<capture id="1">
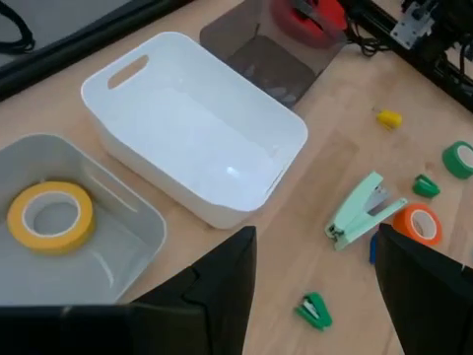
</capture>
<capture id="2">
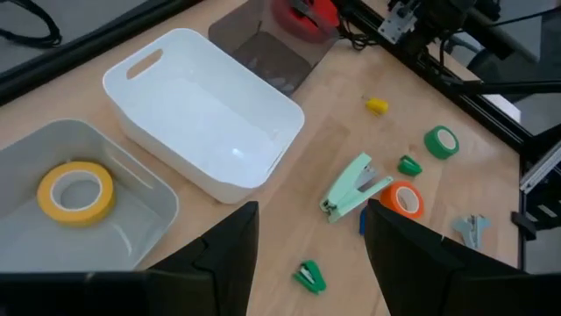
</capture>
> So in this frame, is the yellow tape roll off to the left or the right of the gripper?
Left.
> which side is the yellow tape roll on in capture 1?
Left.
